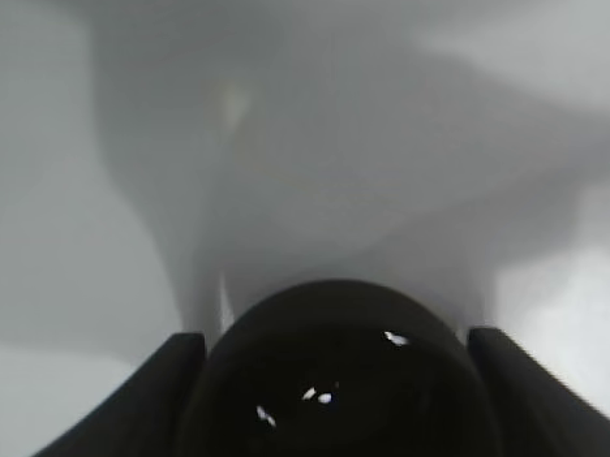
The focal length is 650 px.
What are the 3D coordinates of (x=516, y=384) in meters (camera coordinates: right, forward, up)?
(0.030, 0.095, -0.022)

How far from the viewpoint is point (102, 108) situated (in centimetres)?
13.2

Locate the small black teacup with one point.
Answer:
(338,427)

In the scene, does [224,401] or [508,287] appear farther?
[508,287]

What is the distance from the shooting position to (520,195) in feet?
0.434

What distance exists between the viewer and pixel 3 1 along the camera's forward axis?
127 millimetres

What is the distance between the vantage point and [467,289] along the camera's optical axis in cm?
13.8

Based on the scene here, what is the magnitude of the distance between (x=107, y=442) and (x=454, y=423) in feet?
0.169

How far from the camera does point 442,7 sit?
0.123 metres

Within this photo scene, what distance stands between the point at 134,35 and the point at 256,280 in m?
0.055

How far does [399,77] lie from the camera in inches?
5.00

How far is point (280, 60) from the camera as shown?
127 millimetres

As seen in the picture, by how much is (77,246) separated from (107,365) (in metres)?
0.028

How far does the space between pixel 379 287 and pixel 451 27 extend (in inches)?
2.15

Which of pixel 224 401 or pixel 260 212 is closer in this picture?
pixel 224 401

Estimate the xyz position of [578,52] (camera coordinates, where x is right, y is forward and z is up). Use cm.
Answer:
(5.3, 12.4, 3.4)

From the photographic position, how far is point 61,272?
5.56 inches
